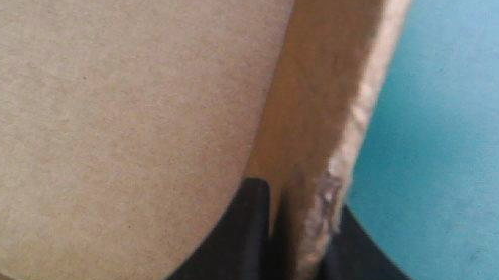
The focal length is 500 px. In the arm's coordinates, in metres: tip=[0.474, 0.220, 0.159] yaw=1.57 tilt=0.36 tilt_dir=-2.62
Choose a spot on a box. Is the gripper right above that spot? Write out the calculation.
Box: pixel (175, 36)
Spot straight below the gripper: (286, 215)
Error right in the image ≈ -0.054 m
Error up in the image ≈ 0.046 m
Image right, in the arm's axes = (cos(yaw), sin(yaw)) = (cos(1.57), sin(1.57)) = (0.001, 1.000)
Image up, in the arm's axes = (-sin(yaw), cos(yaw)) = (-1.000, 0.001)
Move = error right × image right + error up × image up = -0.054 × (0.001, 1.000) + 0.046 × (-1.000, 0.001) = (-0.046, -0.054) m
Goal = tip + move = (0.474, 0.220) + (-0.046, -0.054) = (0.428, 0.166) m
Length of the move = √((-0.046)² + (-0.054)²) = 0.071 m
Lined up (within 0.02 m)? 0.071 ≥ 0.02, so no
